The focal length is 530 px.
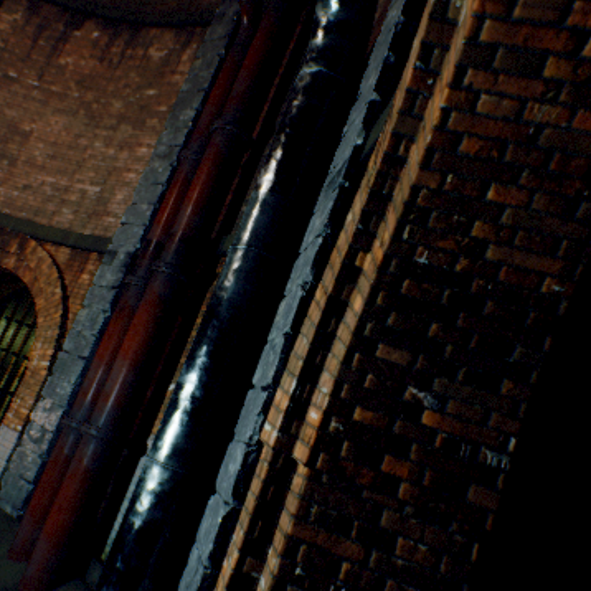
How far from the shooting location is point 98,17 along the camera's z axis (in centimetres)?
1120

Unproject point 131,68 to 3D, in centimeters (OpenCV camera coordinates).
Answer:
(-332, -452, 1069)

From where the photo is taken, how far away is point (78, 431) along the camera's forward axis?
652 cm

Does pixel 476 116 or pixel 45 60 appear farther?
pixel 45 60

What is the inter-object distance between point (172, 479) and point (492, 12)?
3.75 m

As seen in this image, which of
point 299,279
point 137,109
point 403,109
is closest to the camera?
point 403,109

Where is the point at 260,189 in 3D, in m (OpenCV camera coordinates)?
(-0.35, -0.99, 5.02)

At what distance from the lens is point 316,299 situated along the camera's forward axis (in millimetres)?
3130

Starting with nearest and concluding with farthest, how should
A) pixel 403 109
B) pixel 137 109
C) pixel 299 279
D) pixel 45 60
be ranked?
pixel 403 109
pixel 299 279
pixel 137 109
pixel 45 60

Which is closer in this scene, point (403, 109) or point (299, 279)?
point (403, 109)

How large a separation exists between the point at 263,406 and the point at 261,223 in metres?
1.98

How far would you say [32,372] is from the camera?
8.33 metres

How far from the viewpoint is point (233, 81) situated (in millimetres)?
8215

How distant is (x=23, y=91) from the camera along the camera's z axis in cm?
1070

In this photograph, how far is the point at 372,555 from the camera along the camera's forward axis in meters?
2.37

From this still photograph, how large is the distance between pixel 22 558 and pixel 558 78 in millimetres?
7127

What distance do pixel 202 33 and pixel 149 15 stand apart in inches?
56.9

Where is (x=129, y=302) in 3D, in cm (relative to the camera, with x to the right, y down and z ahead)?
(-228, 12, 710)

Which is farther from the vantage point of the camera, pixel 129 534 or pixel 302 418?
pixel 129 534

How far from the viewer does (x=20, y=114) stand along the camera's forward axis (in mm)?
10535

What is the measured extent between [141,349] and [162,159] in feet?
13.3

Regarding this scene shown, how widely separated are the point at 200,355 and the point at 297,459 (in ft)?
6.71

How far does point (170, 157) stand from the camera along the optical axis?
8.93 meters
